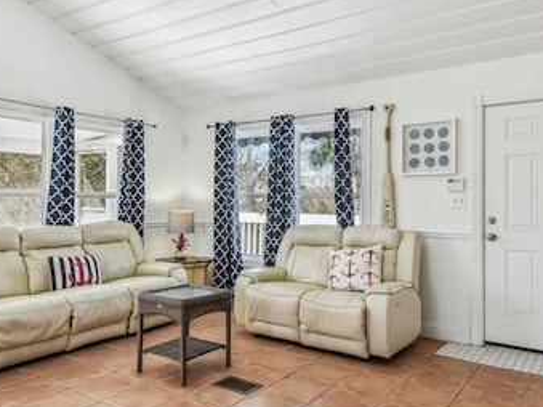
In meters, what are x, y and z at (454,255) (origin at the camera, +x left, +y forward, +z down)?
(-1.52, 3.96, 0.43)

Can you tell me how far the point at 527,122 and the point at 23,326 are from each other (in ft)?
12.9

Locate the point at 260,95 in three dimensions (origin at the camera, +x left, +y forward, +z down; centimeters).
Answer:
(11, 521, -116)

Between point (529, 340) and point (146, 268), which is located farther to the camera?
point (146, 268)

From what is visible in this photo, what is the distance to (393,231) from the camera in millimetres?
4055

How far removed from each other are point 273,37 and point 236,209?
1.98 metres

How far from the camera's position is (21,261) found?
3985 millimetres

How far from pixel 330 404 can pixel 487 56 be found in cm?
284

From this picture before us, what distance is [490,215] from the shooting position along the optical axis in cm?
382

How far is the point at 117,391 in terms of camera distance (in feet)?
9.77

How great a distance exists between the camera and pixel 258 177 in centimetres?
544

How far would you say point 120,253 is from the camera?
4645mm

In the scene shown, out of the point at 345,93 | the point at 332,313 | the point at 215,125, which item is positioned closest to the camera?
the point at 332,313

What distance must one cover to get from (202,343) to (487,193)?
8.22ft

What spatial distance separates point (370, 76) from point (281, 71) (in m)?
0.84

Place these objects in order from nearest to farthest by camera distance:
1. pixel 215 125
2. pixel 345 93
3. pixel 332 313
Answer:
1. pixel 332 313
2. pixel 345 93
3. pixel 215 125

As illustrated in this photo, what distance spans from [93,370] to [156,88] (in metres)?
3.31

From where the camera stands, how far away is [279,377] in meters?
3.21

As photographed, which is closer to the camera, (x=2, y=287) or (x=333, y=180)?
(x=2, y=287)

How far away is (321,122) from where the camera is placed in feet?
15.9

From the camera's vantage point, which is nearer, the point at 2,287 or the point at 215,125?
the point at 2,287

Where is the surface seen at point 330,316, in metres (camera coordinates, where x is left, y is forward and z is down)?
(-0.44, 3.56, 0.84)

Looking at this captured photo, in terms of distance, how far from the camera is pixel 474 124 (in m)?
3.84
